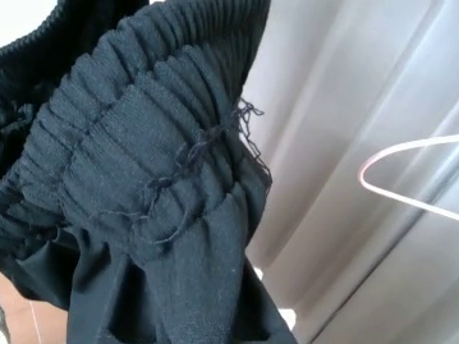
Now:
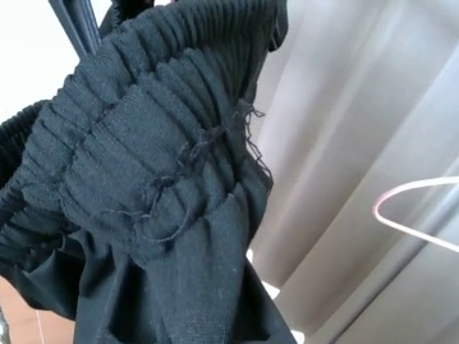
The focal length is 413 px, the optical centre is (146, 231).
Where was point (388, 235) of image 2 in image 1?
[376, 202]
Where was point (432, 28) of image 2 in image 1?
out of view
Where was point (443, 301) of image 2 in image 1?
[438, 269]
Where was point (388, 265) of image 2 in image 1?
[382, 235]
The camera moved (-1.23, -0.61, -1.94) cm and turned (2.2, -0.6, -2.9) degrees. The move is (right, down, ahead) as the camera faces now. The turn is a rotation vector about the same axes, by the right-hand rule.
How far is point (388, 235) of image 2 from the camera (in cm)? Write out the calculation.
Same point in image 1: (376, 202)
Lens distortion: small
Without the rotation = (376, 202) rotated by (-2.2, 0.6, 2.9) degrees = (382, 230)
Shift in x = 382 - 388 = -6 px, too small to triangulate
Depth by eye: about 93.1 cm
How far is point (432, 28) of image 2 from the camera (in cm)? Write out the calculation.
Same point in image 1: out of view, so can't triangulate
Depth by eye: about 72.6 cm
